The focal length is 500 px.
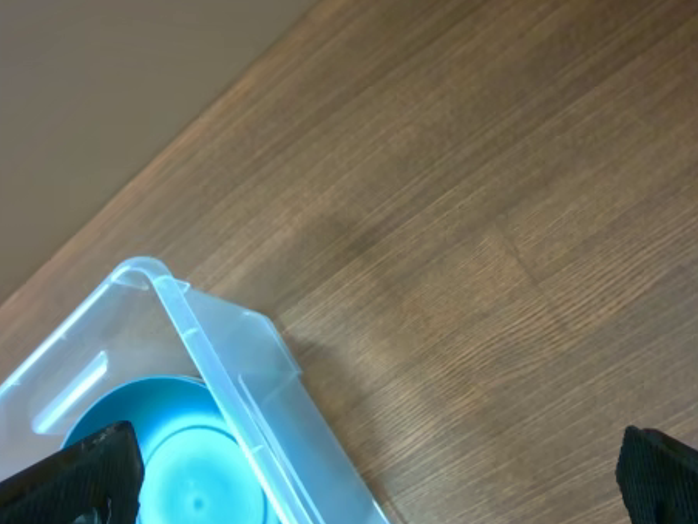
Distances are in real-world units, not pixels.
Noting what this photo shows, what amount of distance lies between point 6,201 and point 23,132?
84 millimetres

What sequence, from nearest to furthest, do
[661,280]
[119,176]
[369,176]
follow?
[661,280], [369,176], [119,176]

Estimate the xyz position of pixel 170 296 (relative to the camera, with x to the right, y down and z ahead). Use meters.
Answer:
(-0.107, 0.021, 0.314)

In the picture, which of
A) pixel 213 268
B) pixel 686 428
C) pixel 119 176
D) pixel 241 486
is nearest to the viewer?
pixel 686 428

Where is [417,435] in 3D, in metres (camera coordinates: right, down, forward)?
(0.051, 0.127, 0.364)

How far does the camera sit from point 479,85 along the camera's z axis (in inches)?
15.73

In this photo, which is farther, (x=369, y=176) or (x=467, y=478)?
(x=369, y=176)

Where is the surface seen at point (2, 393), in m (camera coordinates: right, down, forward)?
(-0.233, 0.089, 0.356)

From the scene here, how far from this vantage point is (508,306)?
35.5 cm

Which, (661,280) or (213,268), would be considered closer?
(661,280)

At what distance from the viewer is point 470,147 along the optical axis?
1.286 ft

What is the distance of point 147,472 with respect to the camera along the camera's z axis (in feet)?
1.325

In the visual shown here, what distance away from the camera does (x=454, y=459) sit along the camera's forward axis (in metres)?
0.350

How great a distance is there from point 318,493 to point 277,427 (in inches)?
1.84

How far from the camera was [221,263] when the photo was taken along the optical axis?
0.474m

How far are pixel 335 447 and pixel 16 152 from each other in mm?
379

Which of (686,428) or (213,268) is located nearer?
(686,428)

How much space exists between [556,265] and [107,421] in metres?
0.351

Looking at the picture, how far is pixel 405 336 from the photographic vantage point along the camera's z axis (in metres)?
0.384

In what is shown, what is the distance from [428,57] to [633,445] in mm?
397

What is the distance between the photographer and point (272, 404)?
336 millimetres

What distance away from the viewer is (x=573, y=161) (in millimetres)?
355

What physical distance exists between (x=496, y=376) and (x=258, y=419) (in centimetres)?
16.8
